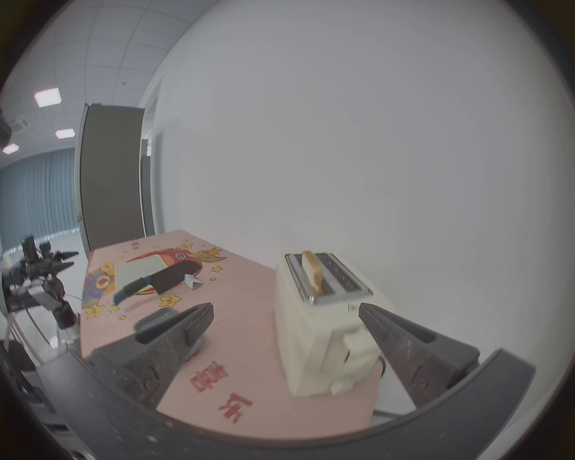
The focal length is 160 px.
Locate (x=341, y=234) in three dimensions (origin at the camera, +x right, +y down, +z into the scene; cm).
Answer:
(14.3, 1.5, 39.4)

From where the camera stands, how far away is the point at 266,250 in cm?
54.9

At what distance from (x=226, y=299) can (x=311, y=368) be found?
30.7cm

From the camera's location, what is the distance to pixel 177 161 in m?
0.833

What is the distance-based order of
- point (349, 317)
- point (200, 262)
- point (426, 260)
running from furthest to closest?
1. point (200, 262)
2. point (426, 260)
3. point (349, 317)

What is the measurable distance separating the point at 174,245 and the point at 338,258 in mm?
771

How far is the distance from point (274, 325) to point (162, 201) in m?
1.369

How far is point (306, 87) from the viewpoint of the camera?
0.355 metres

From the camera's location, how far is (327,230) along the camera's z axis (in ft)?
1.358

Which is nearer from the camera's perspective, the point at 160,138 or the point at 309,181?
the point at 309,181

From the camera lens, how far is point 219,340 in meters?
0.254

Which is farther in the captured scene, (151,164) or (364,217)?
(151,164)

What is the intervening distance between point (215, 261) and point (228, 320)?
31.6 centimetres

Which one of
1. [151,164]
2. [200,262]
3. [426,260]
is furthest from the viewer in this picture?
[151,164]

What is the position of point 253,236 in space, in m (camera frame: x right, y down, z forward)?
(-0.127, 0.028, 0.572)

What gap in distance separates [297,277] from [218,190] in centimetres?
57.2

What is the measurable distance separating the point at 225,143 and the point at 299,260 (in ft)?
1.906

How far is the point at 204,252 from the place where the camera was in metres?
0.636

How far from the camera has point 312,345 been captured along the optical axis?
128 mm

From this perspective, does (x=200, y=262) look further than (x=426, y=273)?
Yes

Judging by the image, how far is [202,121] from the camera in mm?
634

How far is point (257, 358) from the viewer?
22.7 cm

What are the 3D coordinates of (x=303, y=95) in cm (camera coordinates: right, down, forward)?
(4.9, -39.3, 36.7)
